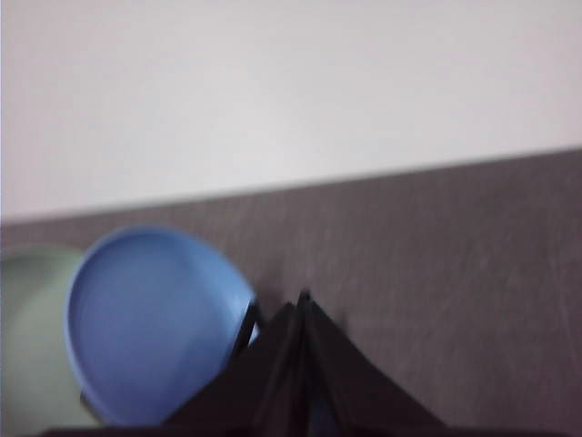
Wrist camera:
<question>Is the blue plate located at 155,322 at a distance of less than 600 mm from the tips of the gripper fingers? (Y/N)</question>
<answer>Y.</answer>
